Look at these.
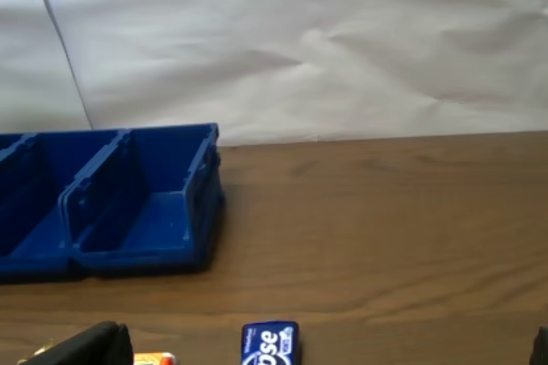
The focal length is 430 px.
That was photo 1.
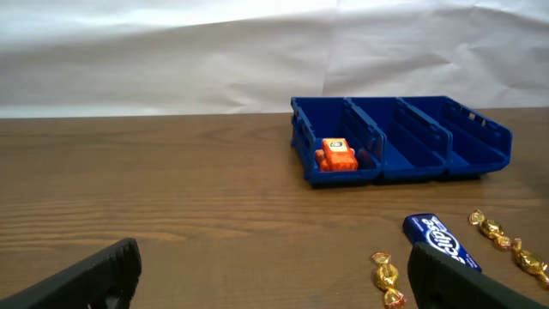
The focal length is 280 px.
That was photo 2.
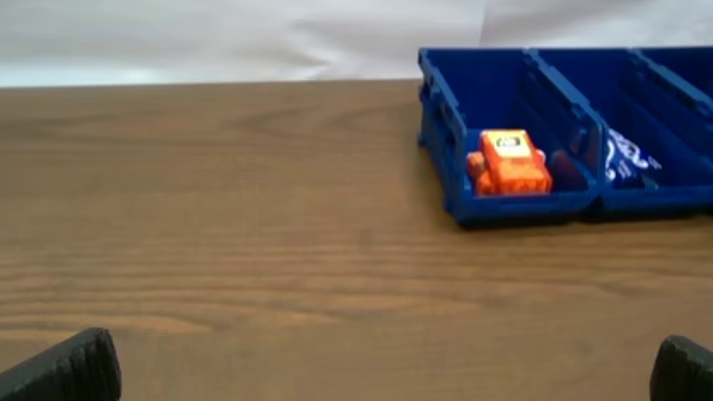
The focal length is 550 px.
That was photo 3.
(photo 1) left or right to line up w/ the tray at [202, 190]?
left
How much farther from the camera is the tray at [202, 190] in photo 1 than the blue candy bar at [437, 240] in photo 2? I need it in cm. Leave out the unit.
9.5
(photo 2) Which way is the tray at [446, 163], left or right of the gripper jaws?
right
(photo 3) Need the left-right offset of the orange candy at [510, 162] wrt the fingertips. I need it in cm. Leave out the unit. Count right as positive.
+7.9
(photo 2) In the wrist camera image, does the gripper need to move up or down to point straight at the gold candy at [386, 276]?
down
